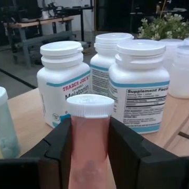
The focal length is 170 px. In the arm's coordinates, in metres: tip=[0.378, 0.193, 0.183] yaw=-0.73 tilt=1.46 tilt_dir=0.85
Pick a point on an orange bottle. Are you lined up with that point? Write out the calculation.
Orange bottle: at (89, 131)
Spot straight below the gripper: (87, 126)
Offset right in the picture: about 0.000 m
Offset up in the picture: about -0.016 m
Picture right, in the arm's axes = (cos(yaw), sin(yaw)) = (cos(-0.73), sin(-0.73)) = (0.745, -0.667)
Picture up, in the arm's axes = (-sin(yaw), cos(yaw)) = (0.667, 0.745)
Move = offset right * picture right + offset up * picture up = 0.000 * (0.745, -0.667) + (-0.016) * (0.667, 0.745) = (-0.011, -0.012) m
New position = tip + move = (0.378, 0.193) + (-0.011, -0.012) = (0.367, 0.181) m
Distance to move = sqrt((-0.011)^2 + (-0.012)^2) = 0.016 m
Lined up (within 0.02 m)? 0.016 < 0.02, so yes
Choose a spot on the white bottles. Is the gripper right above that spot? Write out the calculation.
White bottles: at (139, 81)
Spot straight below the gripper: (87, 126)
Offset right in the picture: about 0.044 m
Offset up in the picture: about 0.036 m
Picture right, in the arm's axes = (cos(yaw), sin(yaw)) = (cos(-0.73), sin(-0.73)) = (0.745, -0.667)
Picture up, in the arm's axes = (-sin(yaw), cos(yaw)) = (0.667, 0.745)
Move = offset right * picture right + offset up * picture up = 0.044 * (0.745, -0.667) + 0.036 * (0.667, 0.745) = (0.057, -0.003) m
New position = tip + move = (0.378, 0.193) + (0.057, -0.003) = (0.435, 0.190) m
Distance to move = sqrt(0.057^2 + (-0.003)^2) = 0.057 m
Lined up (within 0.02 m)? 0.057 >= 0.02, so no
